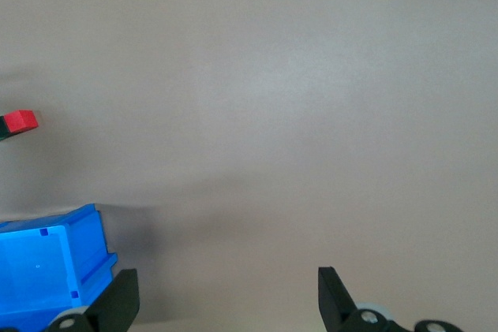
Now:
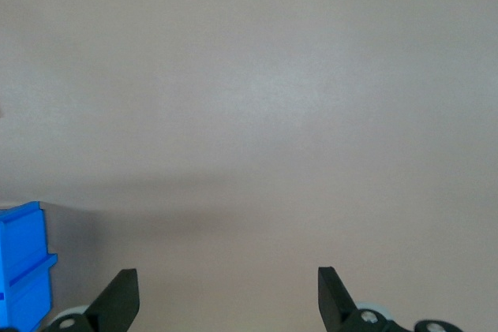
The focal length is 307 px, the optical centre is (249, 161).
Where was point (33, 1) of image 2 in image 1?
[67, 8]
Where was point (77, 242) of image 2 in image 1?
[134, 239]
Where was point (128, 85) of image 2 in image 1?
[166, 78]
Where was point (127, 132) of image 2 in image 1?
[170, 126]
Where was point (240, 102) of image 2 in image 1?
[280, 80]
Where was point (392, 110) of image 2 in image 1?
[443, 69]
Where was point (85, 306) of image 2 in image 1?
[149, 301]
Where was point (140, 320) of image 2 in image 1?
[203, 311]
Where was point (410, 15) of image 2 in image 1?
out of view
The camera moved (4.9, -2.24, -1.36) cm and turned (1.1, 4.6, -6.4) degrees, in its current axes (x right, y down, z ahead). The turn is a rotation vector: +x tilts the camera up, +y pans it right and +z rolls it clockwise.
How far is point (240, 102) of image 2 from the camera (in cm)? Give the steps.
Same point in image 1: (280, 80)
Lens distortion: small
With the camera's turn undone = (280, 80) rotated by (-1.1, -4.6, 6.4) degrees = (264, 89)
Shift in x = 264 - 240 = 24 px
Pixels from centre = 264 - 249 = 15 px
Depth = (focal length * move right - pixels from centre * move ahead) / shift = (307 * 4.9 - 15 * (-1.36)) / 24 = (1504.3 - (-20.4)) / 24 = 1524.7 / 24 = 63.5 cm
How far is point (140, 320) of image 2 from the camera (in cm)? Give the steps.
Same point in image 1: (203, 311)
Lens distortion: small
With the camera's turn undone = (203, 311) rotated by (-1.1, -4.6, 6.4) degrees = (160, 313)
Shift in x = 160 - 140 = 20 px
Pixels from centre = 160 - 249 = -89 px
Depth = (focal length * move right - pixels from centre * move ahead) / shift = (307 * 4.9 - (-89) * (-1.36)) / 20 = (1504.3 - 121.04) / 20 = 1383.26 / 20 = 69.2 cm
